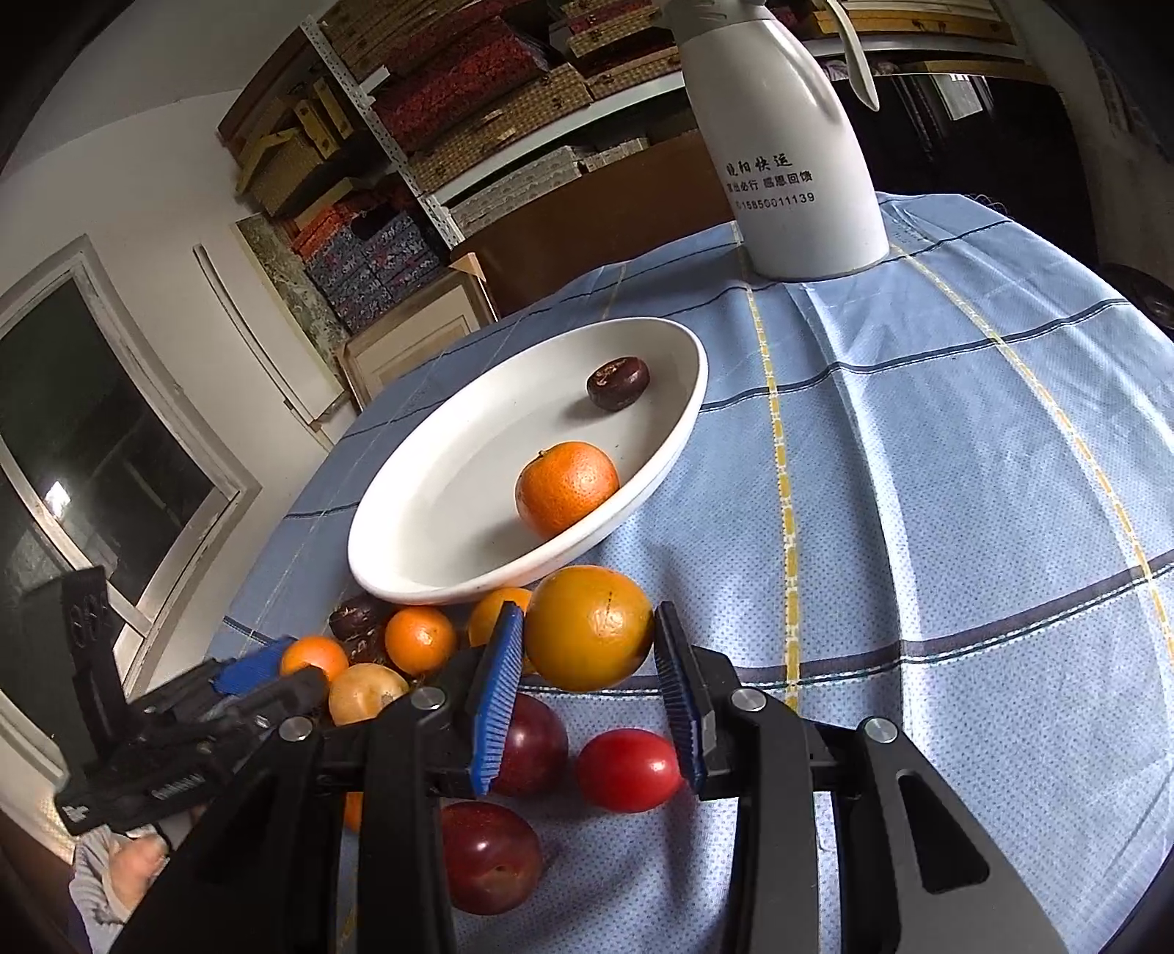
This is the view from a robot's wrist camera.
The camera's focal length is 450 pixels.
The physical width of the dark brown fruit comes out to 4 cm.
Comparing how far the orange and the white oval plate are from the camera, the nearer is the orange.
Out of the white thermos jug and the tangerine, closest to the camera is the tangerine.
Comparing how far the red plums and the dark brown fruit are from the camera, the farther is the dark brown fruit.
